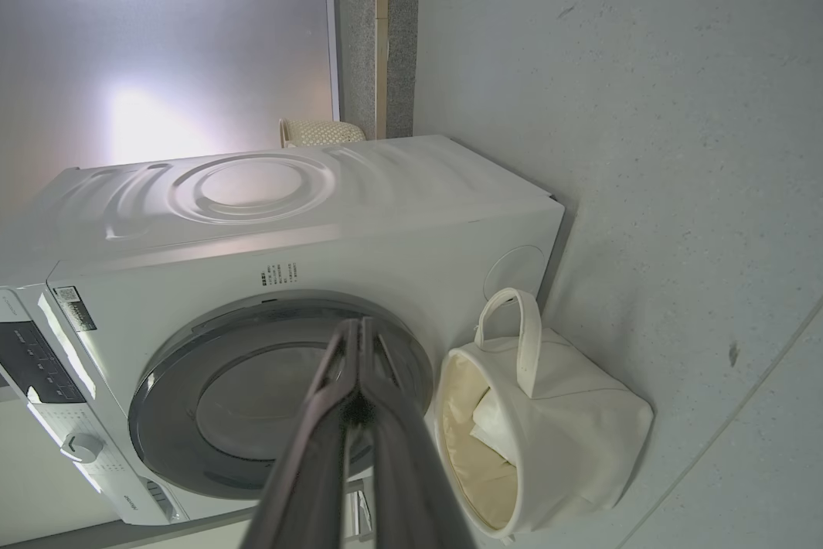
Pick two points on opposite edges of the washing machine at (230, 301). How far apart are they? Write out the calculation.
True size ≈ 90.3 cm
Edge pixels: (53, 438), (443, 137)
Apparent size = √((443 - 53)² + (438 - 137)²) = 493 px
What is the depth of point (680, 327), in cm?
44.2
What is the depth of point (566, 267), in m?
0.616
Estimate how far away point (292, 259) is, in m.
0.487
